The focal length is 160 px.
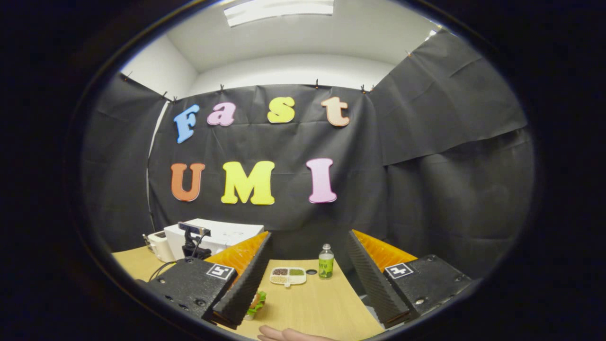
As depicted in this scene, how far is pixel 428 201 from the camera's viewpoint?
0.542 m

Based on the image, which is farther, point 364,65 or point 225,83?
point 364,65

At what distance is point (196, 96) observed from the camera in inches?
35.87

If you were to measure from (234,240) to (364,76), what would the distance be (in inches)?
71.78

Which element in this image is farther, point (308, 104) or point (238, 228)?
point (308, 104)

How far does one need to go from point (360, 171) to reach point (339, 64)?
1.364 meters

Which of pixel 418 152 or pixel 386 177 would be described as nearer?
pixel 418 152

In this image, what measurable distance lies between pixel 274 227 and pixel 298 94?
1076 mm

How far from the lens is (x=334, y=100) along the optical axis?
1.005 m

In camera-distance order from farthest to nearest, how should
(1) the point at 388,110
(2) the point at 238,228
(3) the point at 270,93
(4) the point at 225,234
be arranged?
1. (3) the point at 270,93
2. (1) the point at 388,110
3. (2) the point at 238,228
4. (4) the point at 225,234

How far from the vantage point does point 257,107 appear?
974 millimetres

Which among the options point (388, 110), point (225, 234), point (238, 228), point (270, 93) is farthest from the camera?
point (270, 93)

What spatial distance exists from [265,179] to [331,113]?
0.676m

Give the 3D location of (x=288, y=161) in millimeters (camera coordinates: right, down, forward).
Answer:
(-98, -86, 939)

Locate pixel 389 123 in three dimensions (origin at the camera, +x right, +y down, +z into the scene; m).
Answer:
(0.556, -0.366, 0.826)

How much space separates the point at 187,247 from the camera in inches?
11.54

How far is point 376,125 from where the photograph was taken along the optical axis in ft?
3.151

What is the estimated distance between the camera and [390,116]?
80.5 cm

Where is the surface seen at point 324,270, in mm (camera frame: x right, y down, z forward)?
(87, 469, 522)

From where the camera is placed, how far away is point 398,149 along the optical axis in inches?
29.85

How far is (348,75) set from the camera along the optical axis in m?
1.158

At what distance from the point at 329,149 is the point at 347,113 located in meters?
0.353

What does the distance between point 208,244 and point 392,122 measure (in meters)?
1.214
